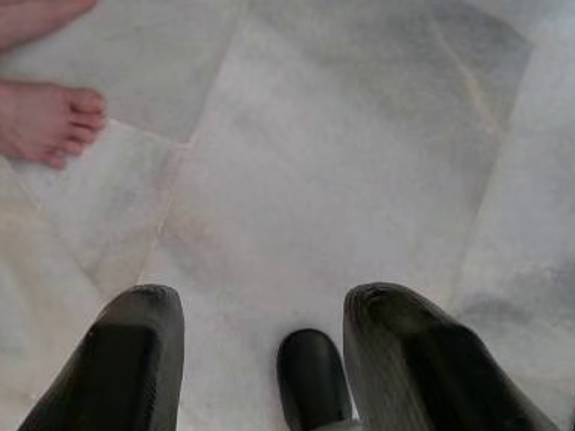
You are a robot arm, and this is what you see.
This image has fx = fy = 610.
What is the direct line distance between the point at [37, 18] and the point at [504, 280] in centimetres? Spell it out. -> Sixty centimetres.
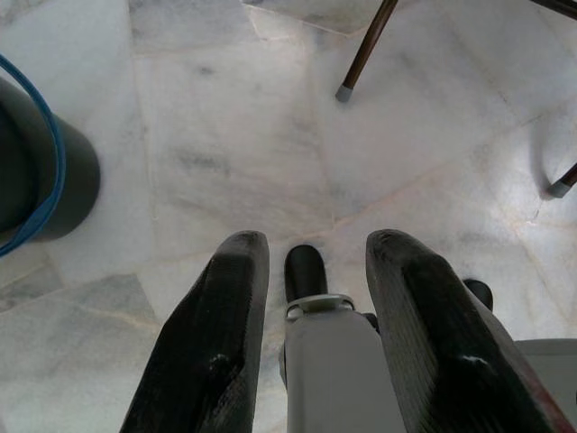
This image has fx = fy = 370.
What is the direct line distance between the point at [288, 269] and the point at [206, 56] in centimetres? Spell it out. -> Forty-two centimetres.
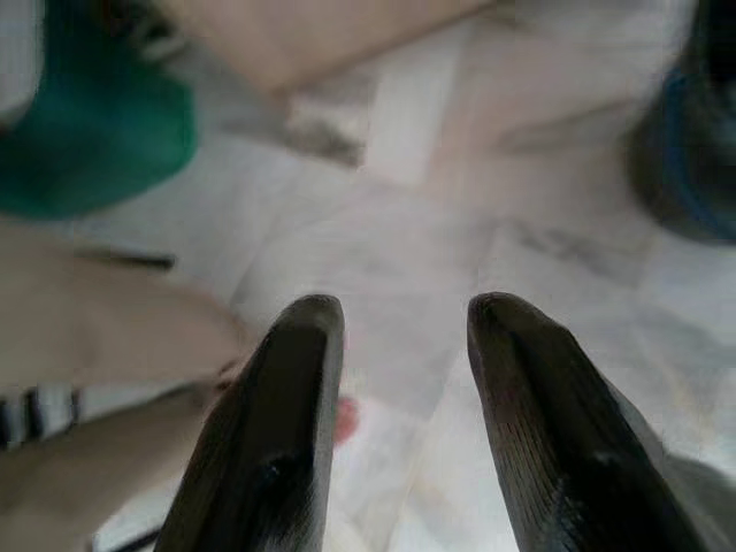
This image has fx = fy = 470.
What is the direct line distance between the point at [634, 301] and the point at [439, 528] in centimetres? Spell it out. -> Forty centimetres.
